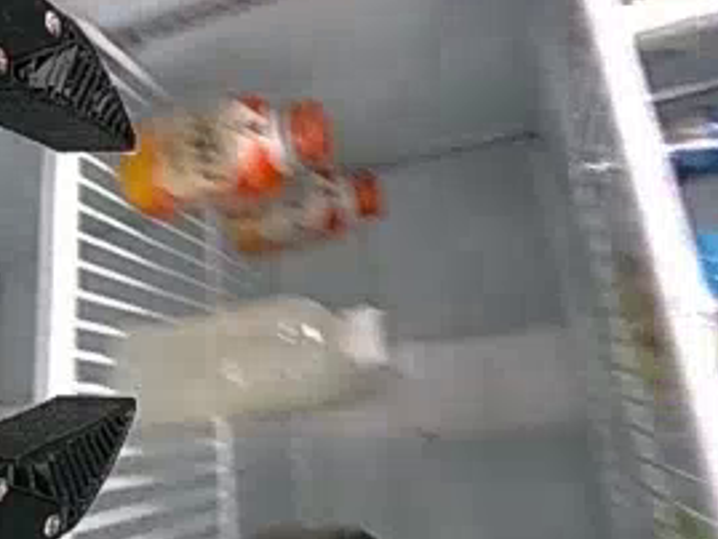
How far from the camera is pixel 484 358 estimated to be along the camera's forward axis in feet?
1.83

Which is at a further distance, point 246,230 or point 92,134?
point 246,230

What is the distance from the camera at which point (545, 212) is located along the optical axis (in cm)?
57.2

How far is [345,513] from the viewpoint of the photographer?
56.9cm

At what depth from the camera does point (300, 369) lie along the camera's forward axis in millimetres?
299

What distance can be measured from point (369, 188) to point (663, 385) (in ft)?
0.87

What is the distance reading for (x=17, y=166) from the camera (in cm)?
56.2

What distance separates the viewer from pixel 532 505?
20.78 inches

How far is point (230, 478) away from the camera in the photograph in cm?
41.8

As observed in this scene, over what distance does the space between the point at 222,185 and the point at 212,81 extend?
0.479 feet

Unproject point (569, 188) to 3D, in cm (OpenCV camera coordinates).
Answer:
(15.0, -5.8, 42.0)

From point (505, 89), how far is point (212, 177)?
295 millimetres

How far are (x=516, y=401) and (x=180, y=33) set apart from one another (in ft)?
1.38

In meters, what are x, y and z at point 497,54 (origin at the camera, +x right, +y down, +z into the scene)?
(0.109, -0.170, 0.463)

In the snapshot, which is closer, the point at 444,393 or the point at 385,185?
the point at 444,393

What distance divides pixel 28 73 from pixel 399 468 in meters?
0.51

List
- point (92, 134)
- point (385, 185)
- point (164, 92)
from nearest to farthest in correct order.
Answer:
point (92, 134) < point (164, 92) < point (385, 185)

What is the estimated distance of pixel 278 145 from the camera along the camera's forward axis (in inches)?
13.41

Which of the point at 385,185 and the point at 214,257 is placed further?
the point at 385,185

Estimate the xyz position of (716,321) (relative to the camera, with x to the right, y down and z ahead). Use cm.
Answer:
(15.3, 2.2, 25.5)

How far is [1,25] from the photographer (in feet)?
0.42

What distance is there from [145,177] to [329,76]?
185 millimetres

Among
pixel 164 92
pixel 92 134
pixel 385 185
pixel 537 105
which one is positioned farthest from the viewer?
pixel 385 185
